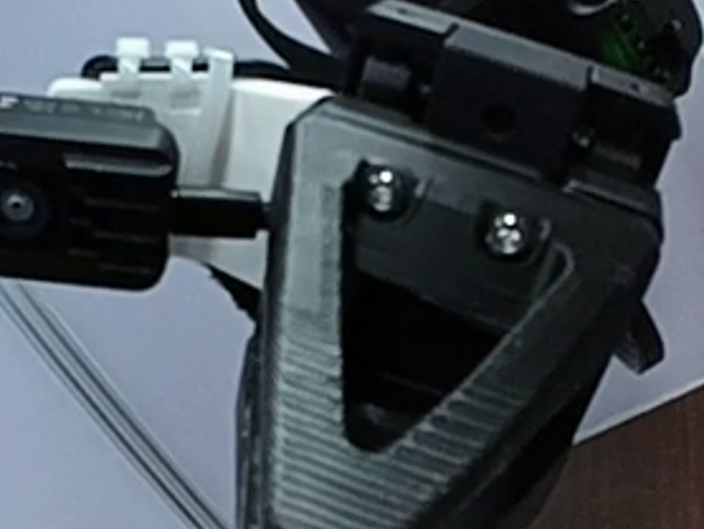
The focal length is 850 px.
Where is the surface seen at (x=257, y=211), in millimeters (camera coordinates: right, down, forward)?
(-20, -11, 176)

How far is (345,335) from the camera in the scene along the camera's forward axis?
0.372 ft

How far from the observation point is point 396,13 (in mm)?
154

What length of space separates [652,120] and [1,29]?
0.830 metres

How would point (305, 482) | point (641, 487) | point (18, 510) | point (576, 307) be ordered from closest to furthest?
point (305, 482)
point (576, 307)
point (641, 487)
point (18, 510)

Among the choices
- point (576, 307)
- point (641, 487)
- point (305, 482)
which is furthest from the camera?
point (641, 487)

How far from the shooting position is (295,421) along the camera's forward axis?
101 millimetres

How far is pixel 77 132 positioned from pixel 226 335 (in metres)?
0.781

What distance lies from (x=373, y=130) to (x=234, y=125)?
0.146ft

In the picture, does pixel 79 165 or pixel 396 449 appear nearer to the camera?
pixel 396 449

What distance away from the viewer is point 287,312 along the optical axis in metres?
0.113

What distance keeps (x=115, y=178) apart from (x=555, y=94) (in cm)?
8.4

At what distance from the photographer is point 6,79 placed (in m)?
0.847

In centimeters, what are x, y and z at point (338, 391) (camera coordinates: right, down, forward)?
(-0.2, 1.6, 10.5)

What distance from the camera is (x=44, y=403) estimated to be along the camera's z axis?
3.074 feet

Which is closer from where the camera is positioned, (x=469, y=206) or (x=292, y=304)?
(x=292, y=304)

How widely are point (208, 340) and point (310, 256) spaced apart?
83.4cm

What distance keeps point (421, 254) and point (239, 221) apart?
2.04 inches

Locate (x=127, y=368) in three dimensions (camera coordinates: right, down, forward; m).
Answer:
(-0.266, 0.123, 0.983)

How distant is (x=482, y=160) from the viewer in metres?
0.144

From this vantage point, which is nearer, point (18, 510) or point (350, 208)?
point (350, 208)

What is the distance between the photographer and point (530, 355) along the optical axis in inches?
4.50

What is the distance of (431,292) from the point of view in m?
0.138
